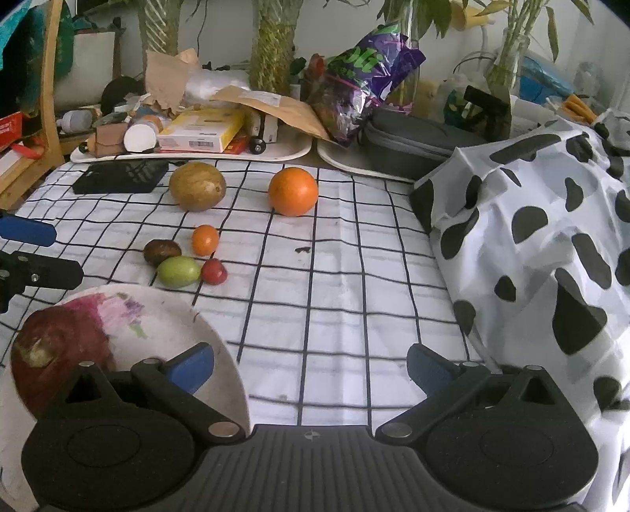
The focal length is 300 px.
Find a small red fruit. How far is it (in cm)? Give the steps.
Position in the image: (213, 271)
Edges: (206, 261), (220, 283)
Apparent size = √((220 - 206)² + (283 - 261)²) = 26 px
True size ≈ 2.2 cm
Depth = focal length · true size / apparent size = 300 · 2.2 / 26 = 25.4 cm
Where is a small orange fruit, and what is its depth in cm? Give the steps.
Position in the image: (294, 191)
Edges: (268, 191), (318, 191)
Apparent size = 318 - 268 = 50 px
True size ≈ 5.1 cm
Depth = focal length · true size / apparent size = 300 · 5.1 / 50 = 30.6 cm
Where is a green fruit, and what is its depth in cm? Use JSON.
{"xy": [178, 271], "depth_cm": 22.2}
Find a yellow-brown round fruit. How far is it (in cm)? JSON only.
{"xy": [197, 185], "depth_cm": 27.1}
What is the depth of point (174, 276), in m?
0.222
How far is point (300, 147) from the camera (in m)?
0.409
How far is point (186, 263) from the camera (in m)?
0.225
